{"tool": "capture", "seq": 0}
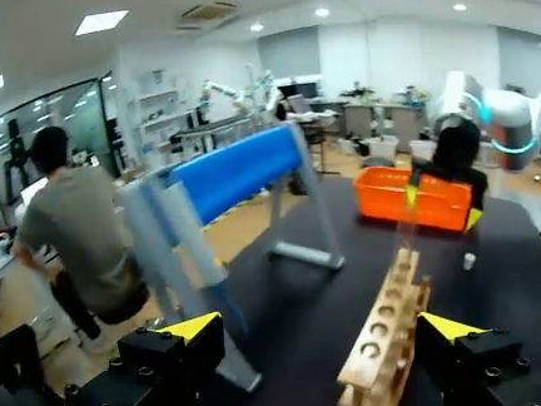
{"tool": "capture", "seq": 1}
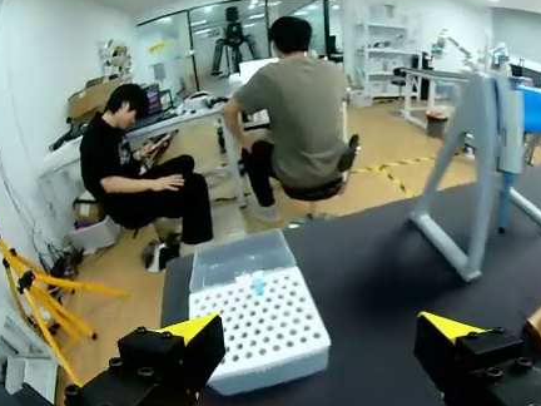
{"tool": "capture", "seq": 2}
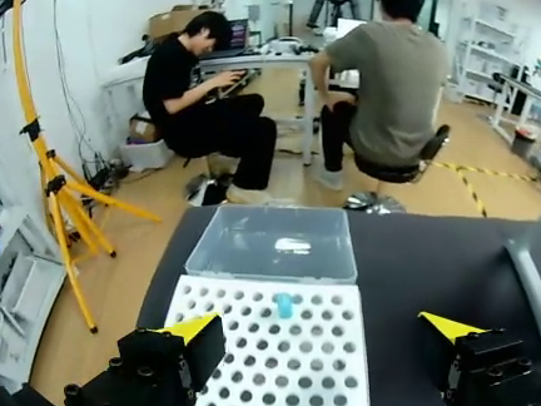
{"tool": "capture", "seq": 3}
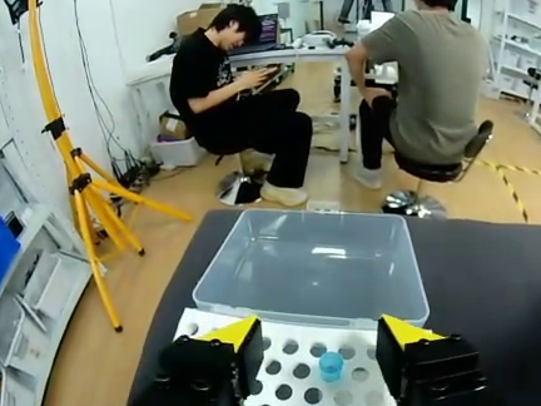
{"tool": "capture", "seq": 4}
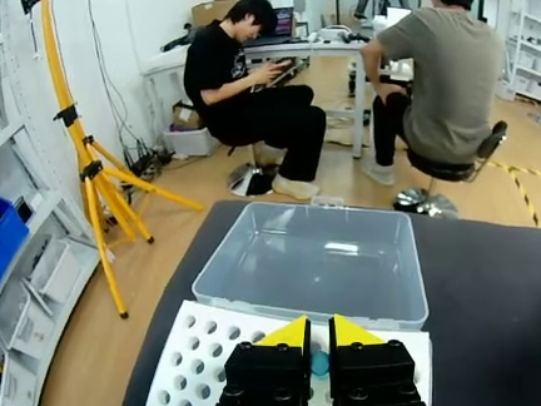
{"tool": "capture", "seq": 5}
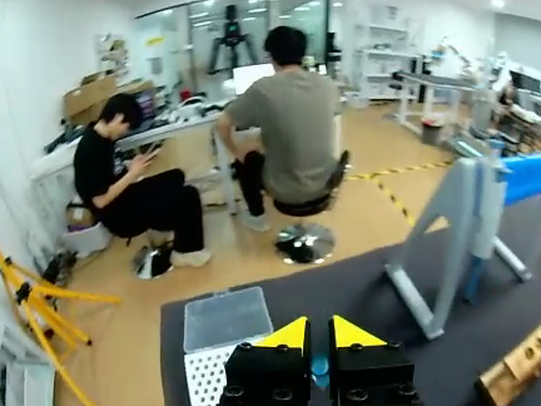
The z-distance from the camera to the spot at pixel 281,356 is 7.9cm.
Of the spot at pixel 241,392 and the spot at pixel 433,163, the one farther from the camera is the spot at pixel 433,163.
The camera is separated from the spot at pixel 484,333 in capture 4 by 13.3cm.
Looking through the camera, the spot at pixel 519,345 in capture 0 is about 4.5cm away.
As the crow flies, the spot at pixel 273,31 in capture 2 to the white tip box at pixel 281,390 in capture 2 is 571.8cm.
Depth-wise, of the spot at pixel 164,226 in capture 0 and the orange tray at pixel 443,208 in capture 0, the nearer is the spot at pixel 164,226 in capture 0.
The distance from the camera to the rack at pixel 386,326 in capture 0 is 25.1cm.
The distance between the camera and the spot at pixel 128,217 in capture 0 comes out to 22.6cm.
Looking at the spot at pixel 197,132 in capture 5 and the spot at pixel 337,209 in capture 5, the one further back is the spot at pixel 197,132 in capture 5.
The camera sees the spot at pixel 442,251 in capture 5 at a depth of 46.9cm.
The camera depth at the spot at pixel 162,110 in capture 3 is 215.2cm.
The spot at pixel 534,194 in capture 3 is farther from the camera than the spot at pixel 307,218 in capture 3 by 94.9cm.
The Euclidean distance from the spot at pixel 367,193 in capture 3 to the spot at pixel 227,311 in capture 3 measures 143.3cm.
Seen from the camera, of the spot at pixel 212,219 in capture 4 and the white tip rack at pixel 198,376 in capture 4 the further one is the spot at pixel 212,219 in capture 4.
